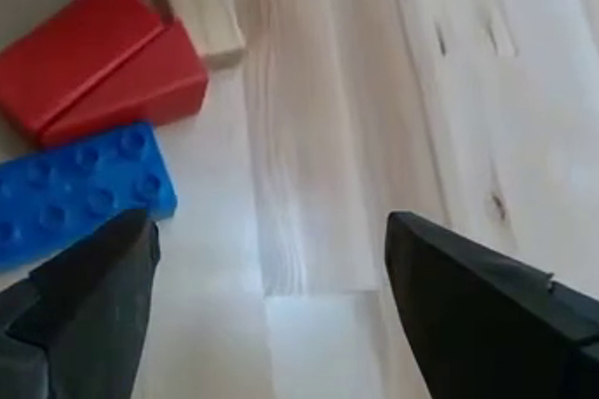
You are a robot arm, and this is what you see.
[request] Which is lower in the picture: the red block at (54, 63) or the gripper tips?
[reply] In the picture, the gripper tips appear lower than the red block at (54, 63).
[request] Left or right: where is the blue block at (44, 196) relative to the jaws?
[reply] Left, I think.
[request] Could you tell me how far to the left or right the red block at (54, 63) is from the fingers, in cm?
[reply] Approximately 6.8 cm left.
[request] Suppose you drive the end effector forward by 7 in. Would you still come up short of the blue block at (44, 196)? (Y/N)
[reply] N
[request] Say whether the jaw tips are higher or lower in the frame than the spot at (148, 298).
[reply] In the frame, the jaw tips appear higher than the spot at (148, 298).
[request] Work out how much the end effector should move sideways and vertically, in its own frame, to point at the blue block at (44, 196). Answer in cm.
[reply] Go 6.9 cm left and 2.7 cm down.
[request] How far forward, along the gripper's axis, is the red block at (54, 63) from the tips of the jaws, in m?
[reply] Approx. 0.092 m.
